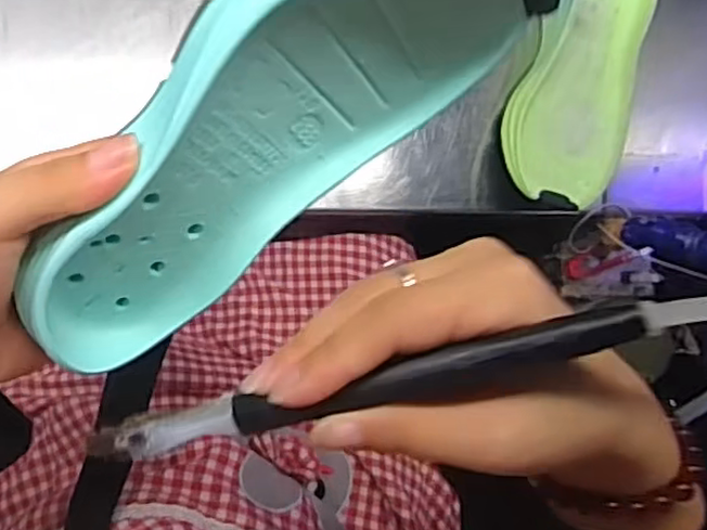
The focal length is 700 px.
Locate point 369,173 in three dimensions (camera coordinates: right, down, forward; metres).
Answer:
(0.010, -0.068, 0.543)

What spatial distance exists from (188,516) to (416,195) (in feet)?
0.997

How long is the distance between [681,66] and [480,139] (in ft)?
0.562

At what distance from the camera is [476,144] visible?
577 mm

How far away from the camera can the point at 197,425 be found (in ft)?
0.732

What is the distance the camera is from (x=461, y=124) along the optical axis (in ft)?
1.855

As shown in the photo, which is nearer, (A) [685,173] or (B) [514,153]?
(B) [514,153]

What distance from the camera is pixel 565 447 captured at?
0.726 ft

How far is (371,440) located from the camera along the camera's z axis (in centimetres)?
21.2

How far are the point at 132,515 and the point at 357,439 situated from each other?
0.687ft

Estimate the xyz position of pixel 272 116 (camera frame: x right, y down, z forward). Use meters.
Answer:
(-0.028, -0.050, 0.236)

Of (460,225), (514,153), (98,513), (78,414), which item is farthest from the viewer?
(460,225)

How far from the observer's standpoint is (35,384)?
0.456m

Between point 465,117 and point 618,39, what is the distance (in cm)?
13.1

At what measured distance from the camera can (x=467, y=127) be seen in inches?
22.39

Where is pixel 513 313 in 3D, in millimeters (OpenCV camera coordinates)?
(43, 14, 202)

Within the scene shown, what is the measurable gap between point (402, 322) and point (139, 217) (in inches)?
3.81

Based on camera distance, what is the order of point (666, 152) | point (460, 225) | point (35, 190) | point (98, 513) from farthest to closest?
point (460, 225) → point (666, 152) → point (98, 513) → point (35, 190)

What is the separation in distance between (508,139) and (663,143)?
0.481ft

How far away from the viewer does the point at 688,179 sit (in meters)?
0.626

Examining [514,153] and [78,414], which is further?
[514,153]

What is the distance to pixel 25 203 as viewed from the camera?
196 mm
